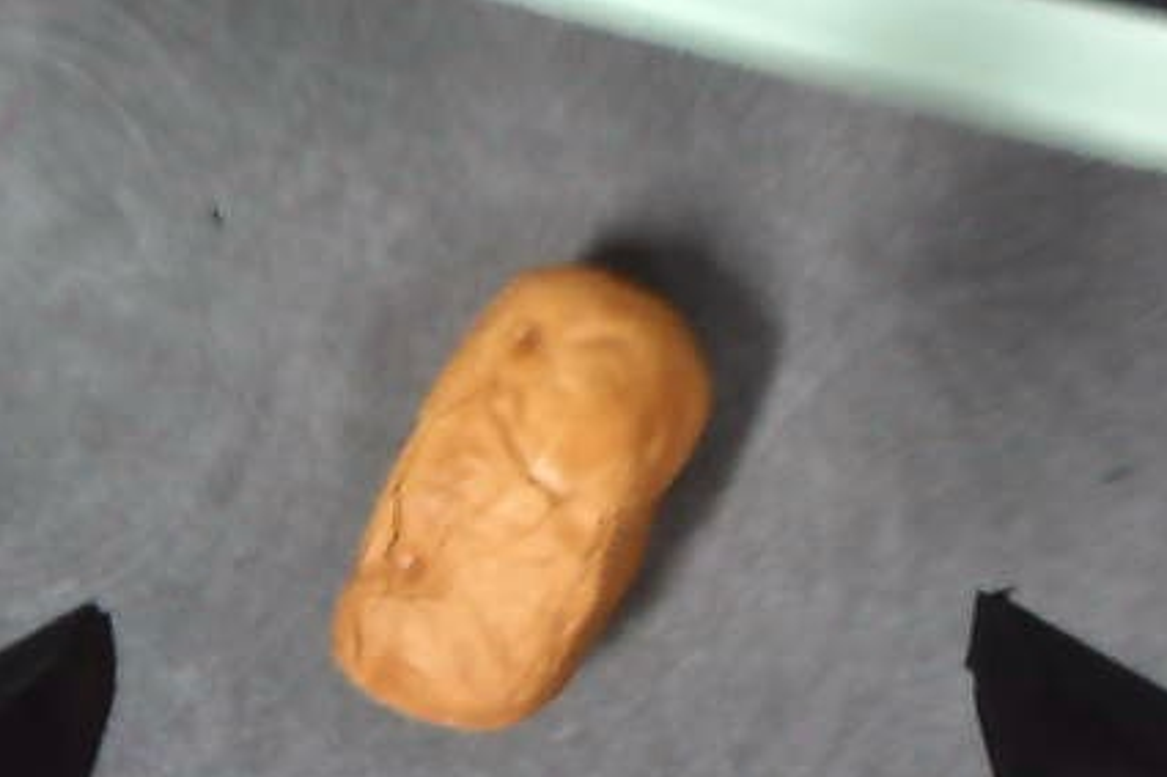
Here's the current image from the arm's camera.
Operator: What is the maximum extent of the potato located at (525, 492)? In cm, please. Number only.
Robot: 8.9
Operator: Would the potato located at (525, 492) go between two walls 2.8 cm apart? Answer yes or no.
Robot: no
